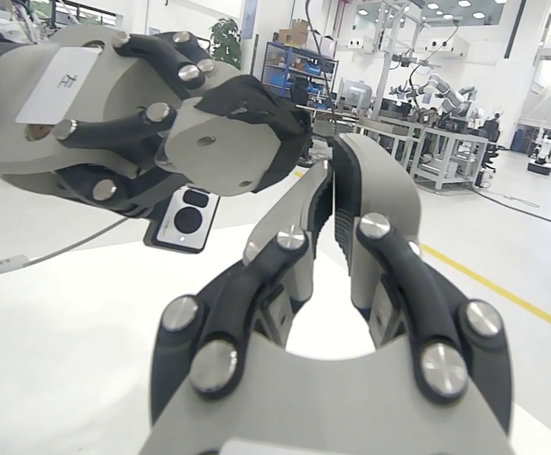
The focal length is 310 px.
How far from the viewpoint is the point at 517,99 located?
472.6cm

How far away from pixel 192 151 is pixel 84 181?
0.044m

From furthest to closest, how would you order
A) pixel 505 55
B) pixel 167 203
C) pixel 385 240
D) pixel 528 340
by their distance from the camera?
pixel 505 55
pixel 528 340
pixel 167 203
pixel 385 240

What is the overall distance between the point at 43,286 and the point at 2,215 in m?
1.954

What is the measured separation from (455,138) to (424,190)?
2.581 ft

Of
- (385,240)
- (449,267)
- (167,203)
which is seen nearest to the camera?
(385,240)

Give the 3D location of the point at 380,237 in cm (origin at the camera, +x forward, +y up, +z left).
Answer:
(8.3, -0.2, -2.9)

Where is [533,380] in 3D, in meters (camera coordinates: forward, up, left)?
(1.307, -0.646, -1.111)

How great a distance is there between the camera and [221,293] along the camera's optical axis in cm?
8.0

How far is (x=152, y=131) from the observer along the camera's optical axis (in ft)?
0.364

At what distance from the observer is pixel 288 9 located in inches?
172.49

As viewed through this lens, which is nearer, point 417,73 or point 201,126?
point 201,126

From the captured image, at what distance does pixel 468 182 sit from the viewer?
395.9 centimetres

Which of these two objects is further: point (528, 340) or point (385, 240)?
point (528, 340)

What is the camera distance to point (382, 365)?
0.216ft

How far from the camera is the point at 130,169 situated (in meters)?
0.128

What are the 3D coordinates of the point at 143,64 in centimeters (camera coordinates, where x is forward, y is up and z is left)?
(12.6, 6.9, 5.5)

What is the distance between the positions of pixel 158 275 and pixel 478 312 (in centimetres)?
52.3

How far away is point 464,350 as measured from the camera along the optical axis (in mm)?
67

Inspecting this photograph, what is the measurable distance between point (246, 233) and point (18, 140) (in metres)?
0.574

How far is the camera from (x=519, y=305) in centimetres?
173.8

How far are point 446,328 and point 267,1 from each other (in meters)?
5.540

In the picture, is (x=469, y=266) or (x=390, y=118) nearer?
(x=469, y=266)
